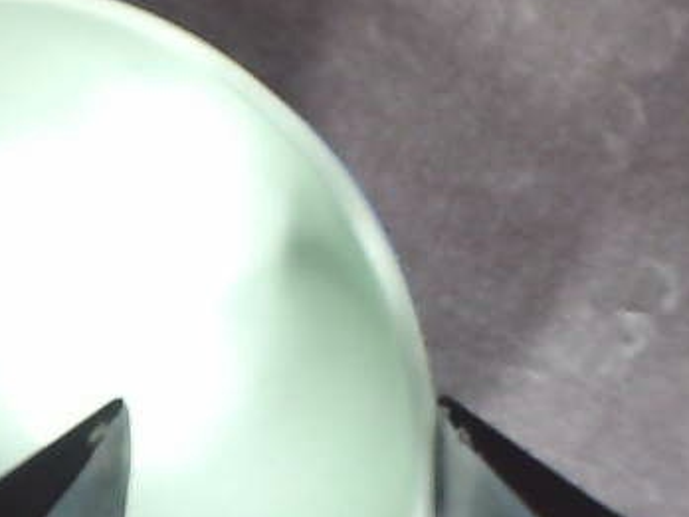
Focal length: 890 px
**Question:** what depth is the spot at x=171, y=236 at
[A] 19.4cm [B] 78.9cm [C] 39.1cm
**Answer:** A

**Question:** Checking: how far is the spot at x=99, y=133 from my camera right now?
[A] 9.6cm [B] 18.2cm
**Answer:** B

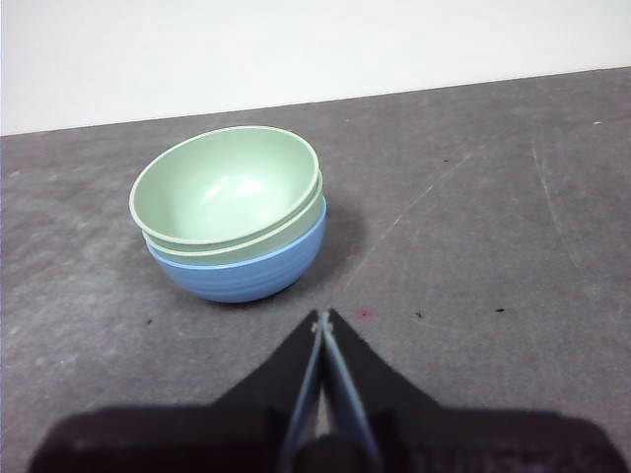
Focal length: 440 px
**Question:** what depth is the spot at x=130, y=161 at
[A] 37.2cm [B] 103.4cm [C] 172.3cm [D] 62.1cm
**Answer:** D

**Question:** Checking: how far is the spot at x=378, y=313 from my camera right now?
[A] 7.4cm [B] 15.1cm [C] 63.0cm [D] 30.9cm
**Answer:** D

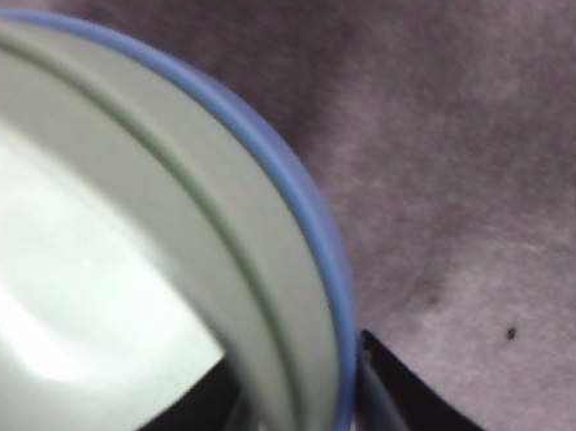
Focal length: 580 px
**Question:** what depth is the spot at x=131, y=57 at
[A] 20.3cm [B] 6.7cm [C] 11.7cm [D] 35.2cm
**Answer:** C

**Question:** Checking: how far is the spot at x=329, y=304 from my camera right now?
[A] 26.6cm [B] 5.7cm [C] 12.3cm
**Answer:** C

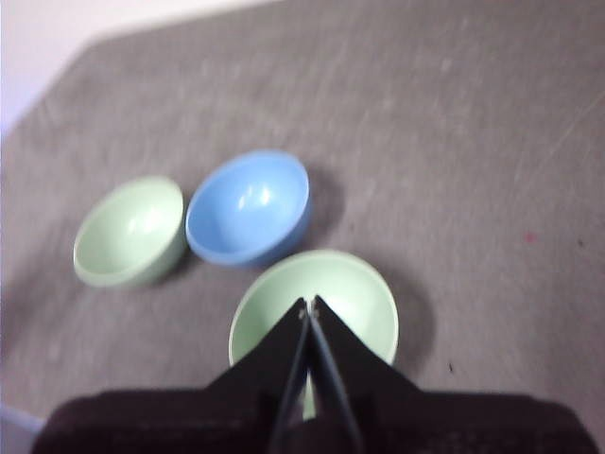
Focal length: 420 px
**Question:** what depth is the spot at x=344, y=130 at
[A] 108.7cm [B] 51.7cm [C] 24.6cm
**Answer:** B

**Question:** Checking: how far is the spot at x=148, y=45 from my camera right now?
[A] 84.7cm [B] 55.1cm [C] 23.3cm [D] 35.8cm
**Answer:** A

